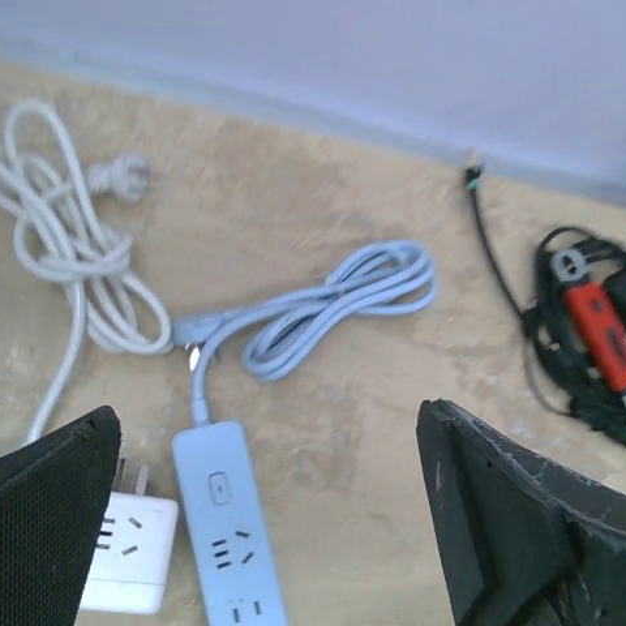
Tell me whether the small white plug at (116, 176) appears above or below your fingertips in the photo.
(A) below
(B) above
B
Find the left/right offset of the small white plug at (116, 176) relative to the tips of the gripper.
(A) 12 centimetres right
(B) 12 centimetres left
B
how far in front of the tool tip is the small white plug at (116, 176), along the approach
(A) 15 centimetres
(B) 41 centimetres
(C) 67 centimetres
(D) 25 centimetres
D
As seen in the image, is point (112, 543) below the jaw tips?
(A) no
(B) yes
B
